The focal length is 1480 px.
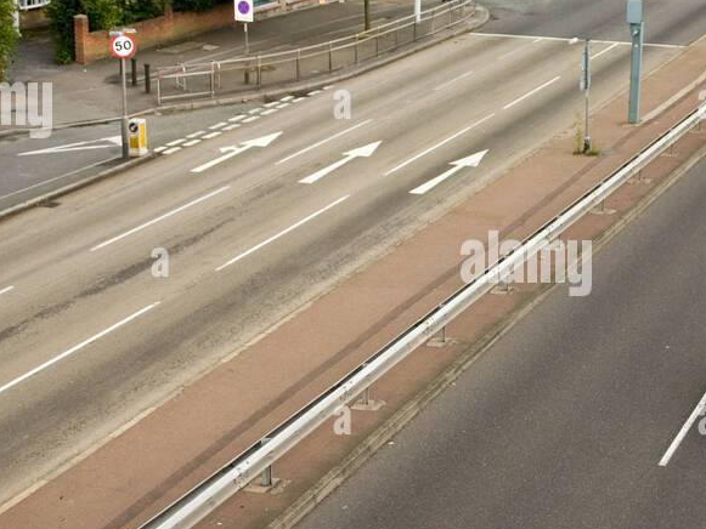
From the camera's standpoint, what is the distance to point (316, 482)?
60.7 feet

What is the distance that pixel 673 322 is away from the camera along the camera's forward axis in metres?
24.2

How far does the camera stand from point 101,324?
2500cm

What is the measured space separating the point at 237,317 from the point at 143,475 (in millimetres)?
6231

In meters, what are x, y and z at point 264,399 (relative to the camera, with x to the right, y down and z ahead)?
(-1.27, 1.96, 21.55)

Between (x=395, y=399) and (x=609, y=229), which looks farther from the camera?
(x=609, y=229)

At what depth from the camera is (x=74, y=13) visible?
45.6 m

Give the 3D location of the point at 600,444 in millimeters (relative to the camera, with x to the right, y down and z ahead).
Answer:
(3343, 2442, 19745)

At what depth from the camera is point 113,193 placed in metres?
33.1

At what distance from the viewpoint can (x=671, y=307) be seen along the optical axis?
24.9m

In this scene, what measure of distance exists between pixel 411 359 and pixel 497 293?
136 inches

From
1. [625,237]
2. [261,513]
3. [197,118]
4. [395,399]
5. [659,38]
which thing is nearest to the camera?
[261,513]

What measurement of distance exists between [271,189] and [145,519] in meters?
15.7

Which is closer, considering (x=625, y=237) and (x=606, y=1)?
(x=625, y=237)

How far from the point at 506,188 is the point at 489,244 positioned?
4.06 m

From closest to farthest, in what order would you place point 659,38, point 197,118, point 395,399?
point 395,399 < point 197,118 < point 659,38

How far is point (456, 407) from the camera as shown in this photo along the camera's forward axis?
21.0 m

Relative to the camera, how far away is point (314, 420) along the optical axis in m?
19.0

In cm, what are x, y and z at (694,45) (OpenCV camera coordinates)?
(1112, -718, 4771)

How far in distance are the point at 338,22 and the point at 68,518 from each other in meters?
35.8

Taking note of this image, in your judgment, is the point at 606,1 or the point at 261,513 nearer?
the point at 261,513

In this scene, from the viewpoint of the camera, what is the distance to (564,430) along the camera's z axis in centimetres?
2021

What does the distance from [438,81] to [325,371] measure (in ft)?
74.1
